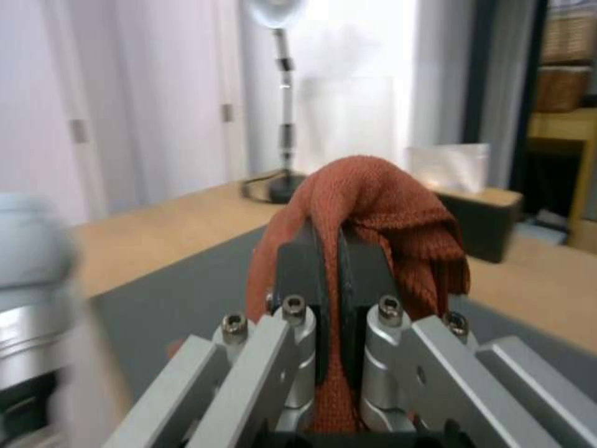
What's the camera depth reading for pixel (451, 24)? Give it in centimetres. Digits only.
75.7
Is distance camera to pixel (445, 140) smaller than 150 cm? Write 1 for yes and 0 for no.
1
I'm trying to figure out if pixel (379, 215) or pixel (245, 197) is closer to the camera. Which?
pixel (379, 215)
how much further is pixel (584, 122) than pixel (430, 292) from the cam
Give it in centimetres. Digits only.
138.8
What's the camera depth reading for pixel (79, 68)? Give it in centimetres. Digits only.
78.7
